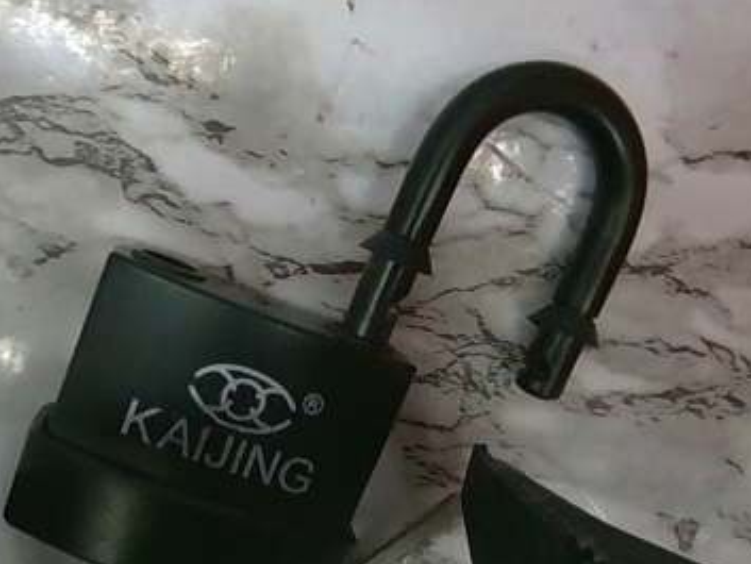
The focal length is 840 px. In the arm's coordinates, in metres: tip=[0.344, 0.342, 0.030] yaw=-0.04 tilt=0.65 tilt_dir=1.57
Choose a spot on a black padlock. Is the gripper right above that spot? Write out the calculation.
Black padlock: pixel (198, 462)
Where the gripper would land: (224, 483)
Error right in the picture ≈ -0.002 m
Error up in the picture ≈ 0.010 m
Picture right, in the arm's axes = (cos(yaw), sin(yaw)) = (cos(-0.04), sin(-0.04)) = (0.999, -0.040)
Picture up, in the arm's axes = (-sin(yaw), cos(yaw)) = (0.040, 0.999)
Move = error right × picture right + error up × picture up = -0.002 × (0.999, -0.040) + 0.010 × (0.040, 0.999) = (-0.002, 0.010) m
Target = tip + move = (0.344, 0.342) + (-0.002, 0.010) = (0.342, 0.352) m
Distance to move = √((-0.002)² + 0.010²) = 0.010 m
Lined up (within 0.02 m)? 0.010 < 0.02, so yes
